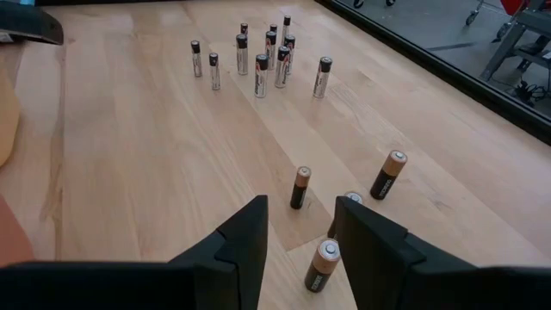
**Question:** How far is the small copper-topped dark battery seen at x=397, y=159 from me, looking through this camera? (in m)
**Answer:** 0.207 metres.

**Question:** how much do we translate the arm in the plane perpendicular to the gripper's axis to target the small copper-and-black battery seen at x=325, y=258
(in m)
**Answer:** 0.015 metres to the right / 0.046 metres down.

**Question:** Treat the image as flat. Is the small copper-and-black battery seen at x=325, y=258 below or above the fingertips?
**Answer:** Below.

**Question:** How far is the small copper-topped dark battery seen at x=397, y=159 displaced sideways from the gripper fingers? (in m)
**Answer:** 0.077 metres to the right.

